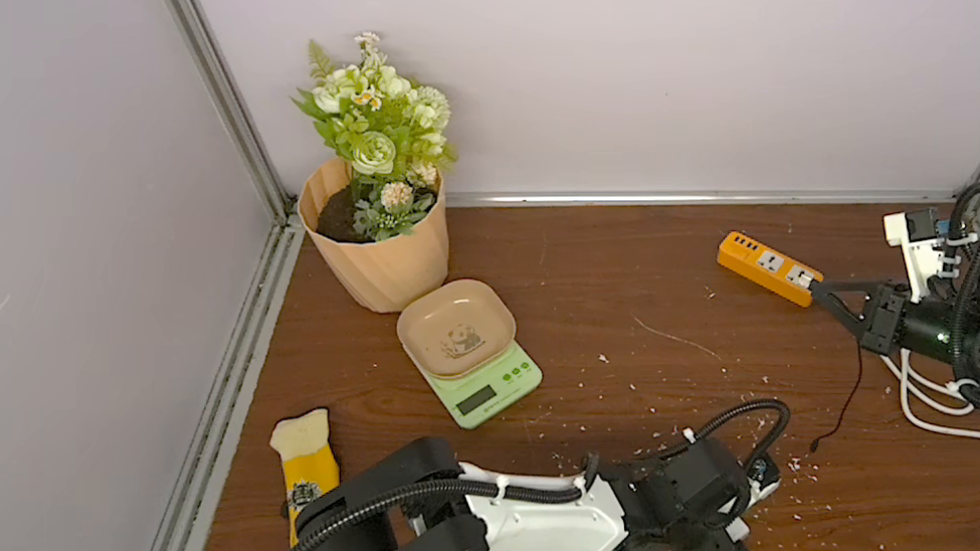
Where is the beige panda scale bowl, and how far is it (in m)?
(456, 326), 1.029 m
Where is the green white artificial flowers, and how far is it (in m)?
(391, 133), 0.940 m
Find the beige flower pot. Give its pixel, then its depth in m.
(410, 270), 0.992 m
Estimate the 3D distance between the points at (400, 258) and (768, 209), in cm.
63.1
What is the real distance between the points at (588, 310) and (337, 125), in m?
0.439
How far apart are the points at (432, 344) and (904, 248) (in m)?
0.615
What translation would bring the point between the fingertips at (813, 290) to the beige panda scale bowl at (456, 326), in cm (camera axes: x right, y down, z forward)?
-43.0, 5.9, 23.5
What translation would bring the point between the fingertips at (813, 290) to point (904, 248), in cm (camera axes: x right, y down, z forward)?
6.6, -4.3, -7.3
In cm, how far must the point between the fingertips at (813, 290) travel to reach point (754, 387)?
25.7
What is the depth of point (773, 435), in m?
0.734
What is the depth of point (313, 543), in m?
0.434
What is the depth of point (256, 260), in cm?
122.6
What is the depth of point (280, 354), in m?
1.063
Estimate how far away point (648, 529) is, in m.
0.639
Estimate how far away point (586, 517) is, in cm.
58.7
